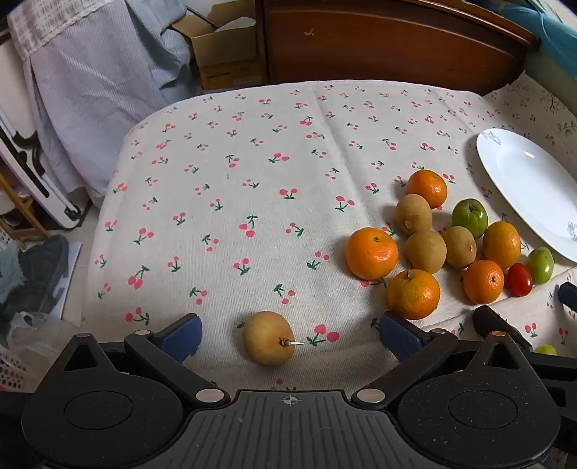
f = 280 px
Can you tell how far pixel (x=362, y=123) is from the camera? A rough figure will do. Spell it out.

two hundred seventy-one millimetres

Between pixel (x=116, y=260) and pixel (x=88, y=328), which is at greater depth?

pixel (x=116, y=260)

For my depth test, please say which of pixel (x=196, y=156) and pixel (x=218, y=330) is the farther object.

pixel (x=196, y=156)

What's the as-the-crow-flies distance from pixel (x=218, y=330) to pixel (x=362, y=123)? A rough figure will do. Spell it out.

two hundred forty-four millimetres

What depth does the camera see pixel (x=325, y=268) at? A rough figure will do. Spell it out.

one hundred seventy-two millimetres

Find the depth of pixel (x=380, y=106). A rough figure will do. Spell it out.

two hundred ninety-three millimetres

